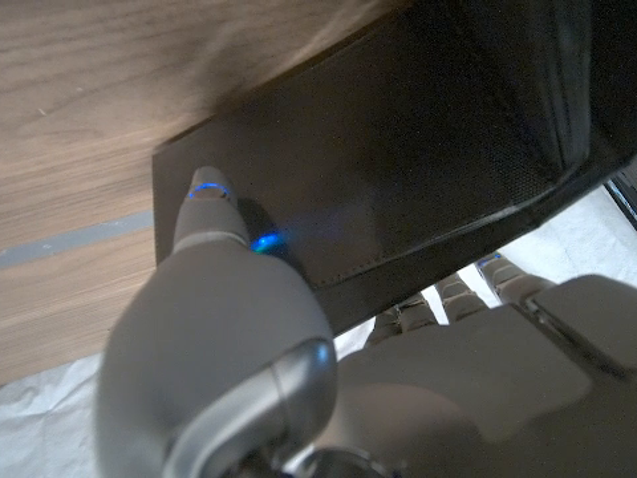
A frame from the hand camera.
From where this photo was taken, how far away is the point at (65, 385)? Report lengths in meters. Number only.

0.451

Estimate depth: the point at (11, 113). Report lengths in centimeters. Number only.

15.2

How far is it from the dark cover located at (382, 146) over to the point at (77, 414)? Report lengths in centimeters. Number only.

54.4

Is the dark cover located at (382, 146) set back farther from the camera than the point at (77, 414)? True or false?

False

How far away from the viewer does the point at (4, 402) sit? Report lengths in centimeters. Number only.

44.3

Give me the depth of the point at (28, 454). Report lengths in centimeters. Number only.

41.8

